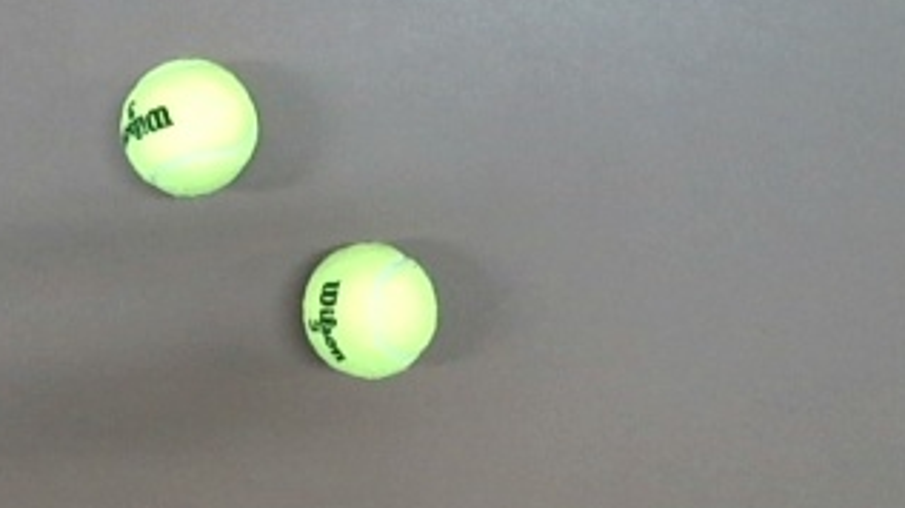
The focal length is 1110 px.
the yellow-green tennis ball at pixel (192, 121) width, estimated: 6.5cm
